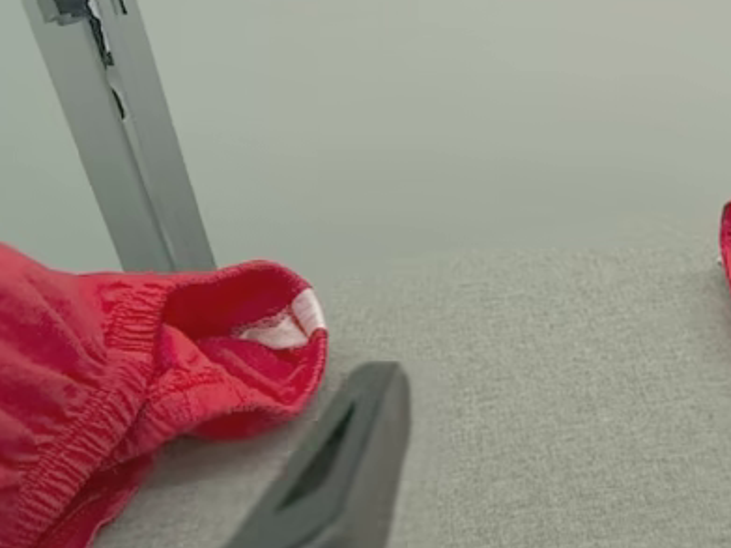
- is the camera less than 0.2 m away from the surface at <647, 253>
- Nope
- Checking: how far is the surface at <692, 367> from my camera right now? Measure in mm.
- Around 353 mm
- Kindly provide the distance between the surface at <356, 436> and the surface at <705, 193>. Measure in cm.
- Around 75.8 cm
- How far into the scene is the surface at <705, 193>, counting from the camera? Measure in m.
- Around 0.786 m
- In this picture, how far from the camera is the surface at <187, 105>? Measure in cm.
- Around 78.7 cm
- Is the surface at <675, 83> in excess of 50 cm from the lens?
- Yep
